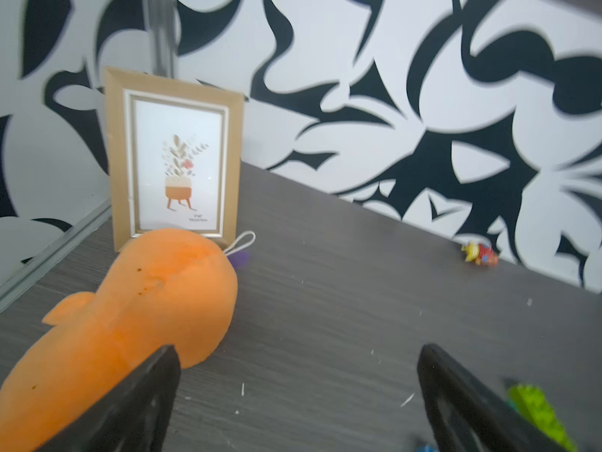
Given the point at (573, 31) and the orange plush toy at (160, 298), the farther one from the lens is the point at (573, 31).
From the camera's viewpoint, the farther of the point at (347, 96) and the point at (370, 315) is the point at (347, 96).
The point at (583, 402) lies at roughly 348 millimetres from the camera.
